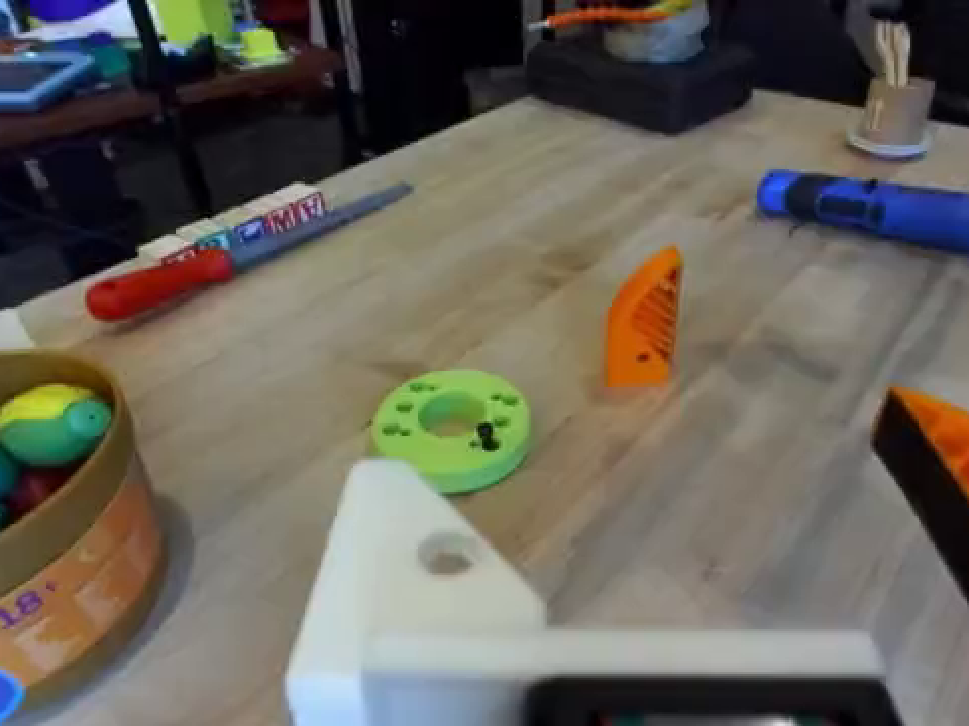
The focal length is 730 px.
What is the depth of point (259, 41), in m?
1.510
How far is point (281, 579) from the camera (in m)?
0.351
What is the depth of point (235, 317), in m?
0.538
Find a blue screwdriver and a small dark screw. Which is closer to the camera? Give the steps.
Blue screwdriver: pixel (893, 212), depth ≈ 59.0 cm
Small dark screw: pixel (487, 428), depth ≈ 39.8 cm
Compare the depths: 39.8 < 59.0
Closer: small dark screw
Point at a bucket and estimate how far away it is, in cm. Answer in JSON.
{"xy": [23, 545], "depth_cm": 25.3}
